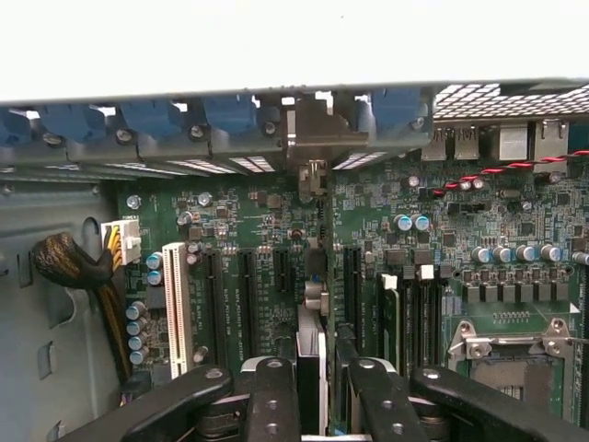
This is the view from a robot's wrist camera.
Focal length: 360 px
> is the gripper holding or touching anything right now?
it seems to have a thin, upright part with a pale edge between its fingers.
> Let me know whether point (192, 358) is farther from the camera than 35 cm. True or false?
false
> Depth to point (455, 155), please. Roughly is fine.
About 19 cm.
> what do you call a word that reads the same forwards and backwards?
a palindrome
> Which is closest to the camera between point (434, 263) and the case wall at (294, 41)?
The closer one is the case wall at (294, 41).
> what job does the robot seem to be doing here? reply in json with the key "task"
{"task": "working on the inside of a computer, maybe fitting or removing a part"}
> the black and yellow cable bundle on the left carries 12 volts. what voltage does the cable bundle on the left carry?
it carries 12 volts.
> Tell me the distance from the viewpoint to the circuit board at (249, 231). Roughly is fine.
That's 21 cm.
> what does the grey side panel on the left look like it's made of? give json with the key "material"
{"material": "metal"}
